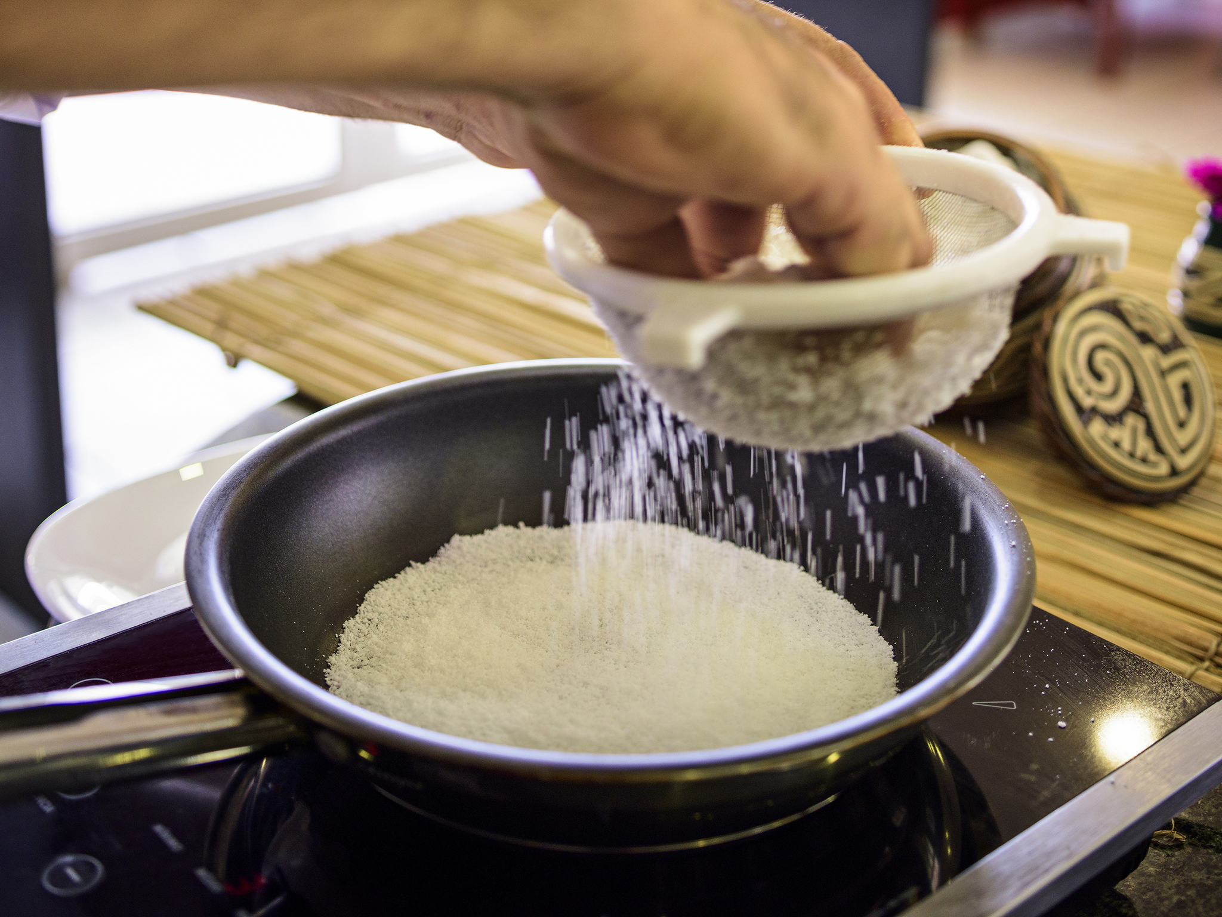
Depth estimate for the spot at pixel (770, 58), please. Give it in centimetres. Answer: Roughly 42.2 centimetres from the viewpoint.
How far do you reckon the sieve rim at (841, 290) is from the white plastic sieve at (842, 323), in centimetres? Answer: About 1.0 centimetres, straight-line.
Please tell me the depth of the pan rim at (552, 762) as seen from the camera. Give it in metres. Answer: The camera is 0.438 metres from the pan rim at (552, 762).
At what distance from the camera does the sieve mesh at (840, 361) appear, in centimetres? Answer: 46.2 centimetres from the camera.
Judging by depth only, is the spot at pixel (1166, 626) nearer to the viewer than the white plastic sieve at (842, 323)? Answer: No.
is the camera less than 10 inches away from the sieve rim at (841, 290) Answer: No.
